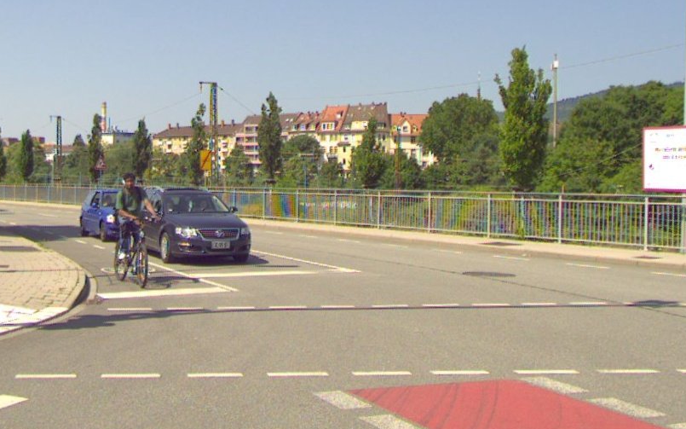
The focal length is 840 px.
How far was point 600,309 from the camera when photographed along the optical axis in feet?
35.2

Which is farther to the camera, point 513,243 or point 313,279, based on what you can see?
point 513,243

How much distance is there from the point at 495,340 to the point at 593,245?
535 inches

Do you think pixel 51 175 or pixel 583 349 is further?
pixel 51 175

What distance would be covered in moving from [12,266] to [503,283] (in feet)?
24.3

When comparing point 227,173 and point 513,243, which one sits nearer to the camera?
point 513,243

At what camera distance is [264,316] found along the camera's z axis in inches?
380

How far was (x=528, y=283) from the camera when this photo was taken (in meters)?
13.1

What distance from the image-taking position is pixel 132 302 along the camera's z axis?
10.3 meters

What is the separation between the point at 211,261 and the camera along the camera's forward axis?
15.5m

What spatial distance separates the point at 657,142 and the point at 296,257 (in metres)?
10.5

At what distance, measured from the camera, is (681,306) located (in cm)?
1126

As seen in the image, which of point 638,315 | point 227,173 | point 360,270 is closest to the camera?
point 638,315

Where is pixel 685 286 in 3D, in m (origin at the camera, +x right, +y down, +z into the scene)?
(4.94, 0.99, 13.79)

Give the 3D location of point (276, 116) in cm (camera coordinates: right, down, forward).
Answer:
(-302, -424, 3790)

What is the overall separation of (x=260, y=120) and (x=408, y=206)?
1115cm

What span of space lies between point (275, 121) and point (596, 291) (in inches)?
1048

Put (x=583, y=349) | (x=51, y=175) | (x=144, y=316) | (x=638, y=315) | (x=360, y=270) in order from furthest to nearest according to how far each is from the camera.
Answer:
(x=51, y=175) → (x=360, y=270) → (x=638, y=315) → (x=144, y=316) → (x=583, y=349)

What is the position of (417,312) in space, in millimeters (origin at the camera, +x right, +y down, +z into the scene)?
(828, 1090, 10250)

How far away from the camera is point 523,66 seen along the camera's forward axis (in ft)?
86.9

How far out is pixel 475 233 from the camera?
80.9 ft

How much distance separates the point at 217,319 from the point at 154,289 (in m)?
2.46

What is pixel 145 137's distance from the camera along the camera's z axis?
49340 mm
